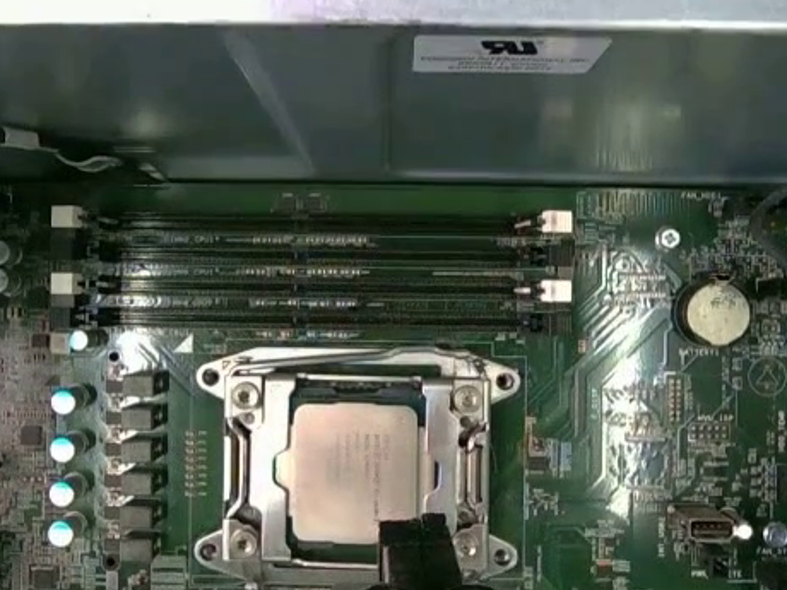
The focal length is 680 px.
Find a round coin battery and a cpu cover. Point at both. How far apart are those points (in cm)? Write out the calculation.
Round coin battery: at (717, 312), depth ≈ 21.2 cm
Cpu cover: at (469, 457), depth ≈ 21.1 cm
Offset across the image ≈ 9.0 cm
Depth offset = 21.2 - 21.1 = 0.1 cm
Straight-line distance = √(offset across the image² + depth offset²) = √(9.0² + 0.1²) = 9.0 cm
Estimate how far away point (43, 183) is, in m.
0.220
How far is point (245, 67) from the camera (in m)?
0.119
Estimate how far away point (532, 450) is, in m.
0.217
